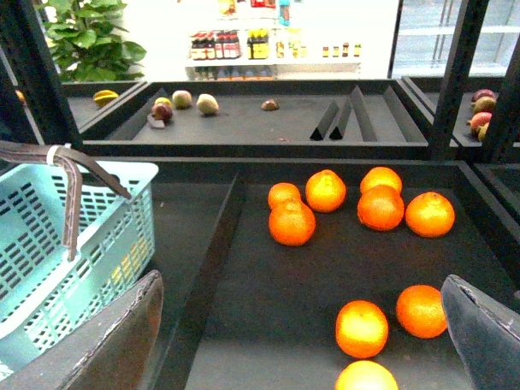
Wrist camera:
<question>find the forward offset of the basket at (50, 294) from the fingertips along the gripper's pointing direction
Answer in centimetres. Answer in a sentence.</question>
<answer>The along-axis distance from the fingertips to the basket at (50, 294) works out to 20.0 centimetres.</answer>
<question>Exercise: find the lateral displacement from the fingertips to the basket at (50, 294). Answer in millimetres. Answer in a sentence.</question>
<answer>Compared with the fingertips, the basket at (50, 294) sits off to the side by 258 millimetres to the left.</answer>
